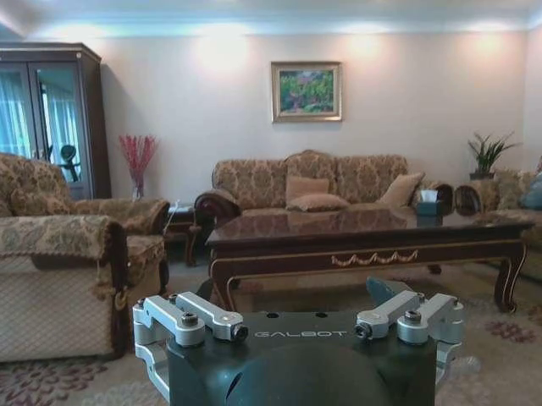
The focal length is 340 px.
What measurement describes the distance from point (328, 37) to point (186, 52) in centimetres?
155.1

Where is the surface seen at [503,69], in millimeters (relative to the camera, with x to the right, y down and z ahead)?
(2687, -1607, 3846)

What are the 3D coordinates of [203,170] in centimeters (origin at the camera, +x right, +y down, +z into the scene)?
(-75.8, -41.2, 368.6)

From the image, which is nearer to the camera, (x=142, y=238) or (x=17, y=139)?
(x=142, y=238)

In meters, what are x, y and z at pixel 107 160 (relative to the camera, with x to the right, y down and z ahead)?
(-1.765, -0.510, 3.566)

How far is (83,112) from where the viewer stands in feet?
10.327

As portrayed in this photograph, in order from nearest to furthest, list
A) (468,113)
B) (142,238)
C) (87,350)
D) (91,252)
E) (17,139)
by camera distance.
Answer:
1. (91,252)
2. (87,350)
3. (142,238)
4. (17,139)
5. (468,113)

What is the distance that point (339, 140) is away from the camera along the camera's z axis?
3776mm

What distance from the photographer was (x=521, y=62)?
385.7 cm

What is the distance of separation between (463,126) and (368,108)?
1.158 metres

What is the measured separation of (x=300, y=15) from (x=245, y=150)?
61.92 inches

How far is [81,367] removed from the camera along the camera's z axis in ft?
4.803

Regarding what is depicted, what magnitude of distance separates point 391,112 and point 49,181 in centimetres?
337.3

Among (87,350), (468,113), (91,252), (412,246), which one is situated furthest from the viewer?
(468,113)

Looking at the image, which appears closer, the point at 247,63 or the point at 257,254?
the point at 257,254

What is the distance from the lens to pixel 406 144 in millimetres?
3835

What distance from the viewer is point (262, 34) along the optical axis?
3.602 meters

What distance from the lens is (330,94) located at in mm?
3709

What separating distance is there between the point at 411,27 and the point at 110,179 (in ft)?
12.278

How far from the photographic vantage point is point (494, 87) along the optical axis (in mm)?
3857

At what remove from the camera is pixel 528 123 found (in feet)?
12.693

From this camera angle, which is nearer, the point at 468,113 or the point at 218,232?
the point at 218,232

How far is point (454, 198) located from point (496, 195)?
38.1cm
